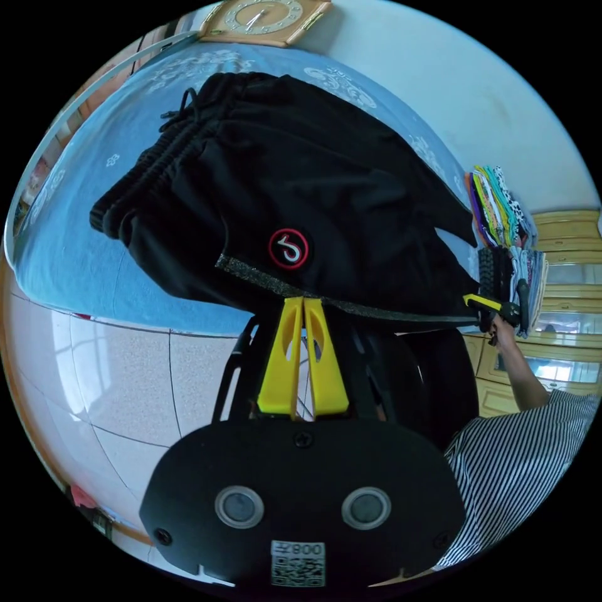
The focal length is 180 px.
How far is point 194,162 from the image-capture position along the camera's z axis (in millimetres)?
203

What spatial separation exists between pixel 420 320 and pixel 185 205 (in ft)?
2.103

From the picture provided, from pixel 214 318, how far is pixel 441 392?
874 millimetres

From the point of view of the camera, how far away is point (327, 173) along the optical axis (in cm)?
31.9

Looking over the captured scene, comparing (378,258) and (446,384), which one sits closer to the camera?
(378,258)

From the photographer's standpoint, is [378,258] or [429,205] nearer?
[378,258]

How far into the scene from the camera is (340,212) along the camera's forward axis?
13.06 inches

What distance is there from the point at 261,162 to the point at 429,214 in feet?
2.075

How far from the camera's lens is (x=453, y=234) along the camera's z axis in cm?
64.3

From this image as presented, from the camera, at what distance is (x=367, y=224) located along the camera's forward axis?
36.5cm

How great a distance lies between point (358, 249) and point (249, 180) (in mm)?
255

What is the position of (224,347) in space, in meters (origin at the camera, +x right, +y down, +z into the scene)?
(-0.499, 0.264, 1.036)

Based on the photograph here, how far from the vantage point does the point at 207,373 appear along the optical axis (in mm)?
982

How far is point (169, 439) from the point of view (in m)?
0.820

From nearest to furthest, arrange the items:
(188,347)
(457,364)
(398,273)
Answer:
(398,273)
(457,364)
(188,347)

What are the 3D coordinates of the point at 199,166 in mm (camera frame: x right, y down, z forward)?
(-177, -234, 210)

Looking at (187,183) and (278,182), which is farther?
(278,182)

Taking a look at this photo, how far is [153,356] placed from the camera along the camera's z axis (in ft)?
2.718

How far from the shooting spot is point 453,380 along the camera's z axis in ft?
1.825

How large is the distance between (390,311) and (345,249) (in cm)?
19.6

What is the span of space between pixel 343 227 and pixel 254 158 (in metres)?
0.226

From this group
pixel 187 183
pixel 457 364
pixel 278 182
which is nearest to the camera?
pixel 187 183

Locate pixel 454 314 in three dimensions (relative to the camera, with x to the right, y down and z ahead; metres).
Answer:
(0.653, 0.039, 0.593)
